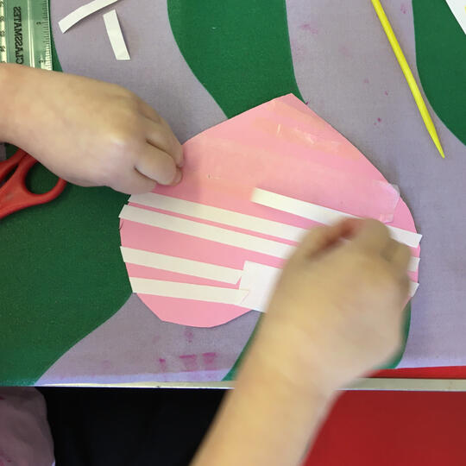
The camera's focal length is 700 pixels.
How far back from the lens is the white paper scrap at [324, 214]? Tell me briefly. Close to 45.1 cm.
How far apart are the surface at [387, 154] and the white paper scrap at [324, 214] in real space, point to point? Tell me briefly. Around 5.9 cm.
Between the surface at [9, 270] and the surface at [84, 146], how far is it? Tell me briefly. Close to 9.6 cm.
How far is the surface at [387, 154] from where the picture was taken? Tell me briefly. 46.1 cm, roughly.
